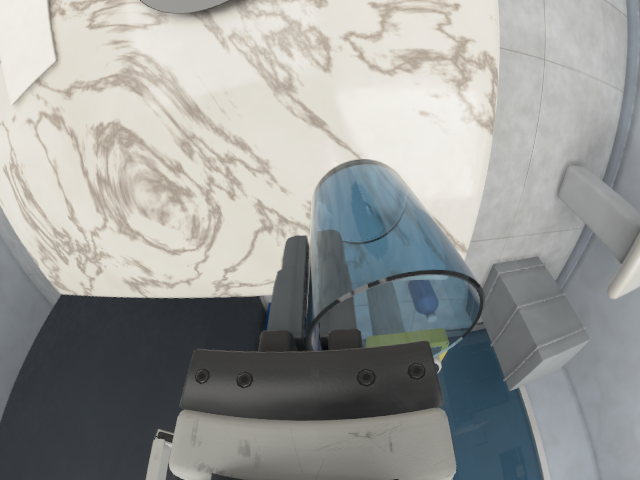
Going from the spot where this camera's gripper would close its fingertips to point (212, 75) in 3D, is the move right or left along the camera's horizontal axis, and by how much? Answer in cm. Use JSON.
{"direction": "left", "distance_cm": 13.4}

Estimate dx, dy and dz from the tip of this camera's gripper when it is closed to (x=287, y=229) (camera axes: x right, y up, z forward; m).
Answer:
(-0.050, 0.020, 0.296)

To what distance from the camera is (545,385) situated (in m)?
1.59

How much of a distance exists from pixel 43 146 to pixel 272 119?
0.48 metres

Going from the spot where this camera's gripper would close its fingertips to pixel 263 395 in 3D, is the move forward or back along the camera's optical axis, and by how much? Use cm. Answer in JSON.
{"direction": "back", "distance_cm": 7.2}

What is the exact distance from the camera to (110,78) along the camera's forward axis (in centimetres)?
25.1

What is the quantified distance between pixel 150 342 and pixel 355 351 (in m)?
1.34

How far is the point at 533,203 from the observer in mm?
1374

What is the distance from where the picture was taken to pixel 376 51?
0.850 ft

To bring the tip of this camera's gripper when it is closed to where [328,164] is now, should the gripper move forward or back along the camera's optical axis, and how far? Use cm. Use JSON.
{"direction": "forward", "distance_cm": 22.7}

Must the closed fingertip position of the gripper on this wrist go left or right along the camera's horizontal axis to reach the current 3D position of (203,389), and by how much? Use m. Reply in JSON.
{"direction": "left", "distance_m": 0.029}

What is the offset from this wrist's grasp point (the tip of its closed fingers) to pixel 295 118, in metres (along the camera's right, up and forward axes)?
(-0.029, 0.159, 0.185)

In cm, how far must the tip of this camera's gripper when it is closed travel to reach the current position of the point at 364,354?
7.2

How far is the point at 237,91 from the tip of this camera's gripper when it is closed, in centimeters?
26.9

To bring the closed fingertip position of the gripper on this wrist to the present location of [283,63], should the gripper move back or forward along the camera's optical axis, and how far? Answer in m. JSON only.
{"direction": "forward", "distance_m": 0.139}

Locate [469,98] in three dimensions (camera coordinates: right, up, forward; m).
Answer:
(0.203, 0.193, 0.286)

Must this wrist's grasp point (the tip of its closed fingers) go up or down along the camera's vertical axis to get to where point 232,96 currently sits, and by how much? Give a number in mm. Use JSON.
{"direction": "up", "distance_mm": 187}

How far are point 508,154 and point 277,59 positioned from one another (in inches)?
57.78

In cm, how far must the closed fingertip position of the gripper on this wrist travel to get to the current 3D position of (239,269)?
38.8

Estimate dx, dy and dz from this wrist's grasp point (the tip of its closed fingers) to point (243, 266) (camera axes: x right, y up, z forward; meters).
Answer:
(-0.140, -0.046, 0.349)
